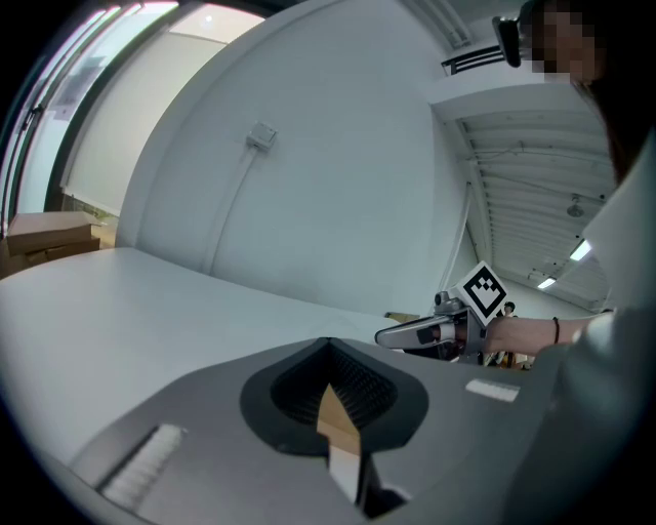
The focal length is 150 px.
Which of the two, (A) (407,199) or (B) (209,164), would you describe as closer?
(B) (209,164)

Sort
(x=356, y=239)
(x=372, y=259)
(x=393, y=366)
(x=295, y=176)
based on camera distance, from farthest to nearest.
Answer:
1. (x=372, y=259)
2. (x=356, y=239)
3. (x=295, y=176)
4. (x=393, y=366)

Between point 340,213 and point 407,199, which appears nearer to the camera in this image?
point 340,213

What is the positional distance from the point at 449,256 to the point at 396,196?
1.21 meters

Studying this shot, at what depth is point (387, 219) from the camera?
0.81 meters

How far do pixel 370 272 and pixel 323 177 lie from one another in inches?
21.27

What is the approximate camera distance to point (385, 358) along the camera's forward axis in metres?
0.07

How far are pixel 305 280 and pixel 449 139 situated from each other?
1780 millimetres

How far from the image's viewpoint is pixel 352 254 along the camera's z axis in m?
0.74

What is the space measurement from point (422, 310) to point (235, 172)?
1.77m

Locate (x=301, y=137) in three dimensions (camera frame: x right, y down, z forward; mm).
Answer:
(-96, -474, 496)

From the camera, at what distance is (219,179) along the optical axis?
41.3 cm

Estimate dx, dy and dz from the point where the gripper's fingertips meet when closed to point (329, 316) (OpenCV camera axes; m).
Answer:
(0.002, 0.145, 0.431)

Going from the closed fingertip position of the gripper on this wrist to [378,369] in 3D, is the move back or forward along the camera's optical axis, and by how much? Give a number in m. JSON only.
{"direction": "back", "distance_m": 0.050}

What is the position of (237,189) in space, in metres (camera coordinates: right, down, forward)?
(-0.300, -0.243, 0.449)

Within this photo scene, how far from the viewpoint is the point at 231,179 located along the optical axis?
1.415 feet

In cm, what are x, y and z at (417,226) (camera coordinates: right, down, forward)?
(62.9, -24.6, 97.0)

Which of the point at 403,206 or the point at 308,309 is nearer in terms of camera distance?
the point at 308,309

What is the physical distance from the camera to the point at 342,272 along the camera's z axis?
0.74m

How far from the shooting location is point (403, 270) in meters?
1.00

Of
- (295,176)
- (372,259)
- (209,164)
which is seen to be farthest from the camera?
(372,259)

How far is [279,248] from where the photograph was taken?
0.57 m

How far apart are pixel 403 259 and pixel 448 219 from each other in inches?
31.49

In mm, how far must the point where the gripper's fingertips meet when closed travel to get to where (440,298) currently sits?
205

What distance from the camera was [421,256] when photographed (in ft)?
3.59

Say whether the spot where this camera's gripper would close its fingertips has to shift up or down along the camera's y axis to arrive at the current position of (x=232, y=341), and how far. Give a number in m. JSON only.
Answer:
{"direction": "down", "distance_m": 0.099}

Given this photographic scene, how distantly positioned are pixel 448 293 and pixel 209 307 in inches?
18.77
